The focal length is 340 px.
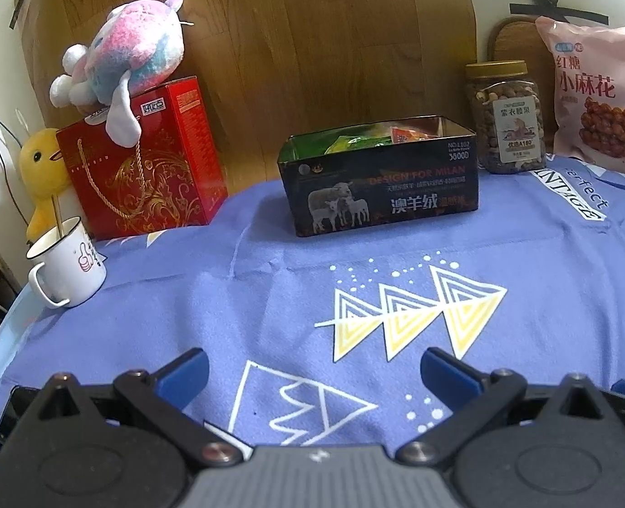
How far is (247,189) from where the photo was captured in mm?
478

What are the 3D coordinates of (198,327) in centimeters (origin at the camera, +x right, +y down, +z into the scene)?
(-9.4, 5.9, 26.2)

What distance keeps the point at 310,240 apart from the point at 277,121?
0.774 ft

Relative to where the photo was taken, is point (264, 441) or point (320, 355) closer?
point (264, 441)

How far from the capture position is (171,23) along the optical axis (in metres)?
0.329

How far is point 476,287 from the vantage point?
0.778 feet

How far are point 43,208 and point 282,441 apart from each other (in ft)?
1.620

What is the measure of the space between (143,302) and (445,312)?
277mm

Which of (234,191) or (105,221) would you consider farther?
(234,191)

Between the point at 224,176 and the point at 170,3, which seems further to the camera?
the point at 224,176

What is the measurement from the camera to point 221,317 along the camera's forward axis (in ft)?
0.881

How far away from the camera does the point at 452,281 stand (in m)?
0.249

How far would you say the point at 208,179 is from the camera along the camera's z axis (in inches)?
17.45

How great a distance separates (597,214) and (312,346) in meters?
0.326

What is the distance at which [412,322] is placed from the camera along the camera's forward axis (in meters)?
0.227

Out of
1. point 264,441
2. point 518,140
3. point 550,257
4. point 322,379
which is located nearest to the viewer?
point 264,441

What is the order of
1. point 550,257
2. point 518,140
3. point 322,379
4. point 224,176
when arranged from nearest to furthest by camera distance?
point 322,379 < point 550,257 < point 518,140 < point 224,176

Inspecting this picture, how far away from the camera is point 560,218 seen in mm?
271

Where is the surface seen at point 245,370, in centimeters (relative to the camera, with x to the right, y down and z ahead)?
(-4.7, 8.0, 22.1)

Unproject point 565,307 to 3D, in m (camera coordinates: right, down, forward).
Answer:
(0.186, 0.036, 0.195)

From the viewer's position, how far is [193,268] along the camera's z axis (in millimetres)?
333

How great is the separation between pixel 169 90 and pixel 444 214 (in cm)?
33.9

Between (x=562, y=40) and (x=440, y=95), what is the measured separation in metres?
0.221
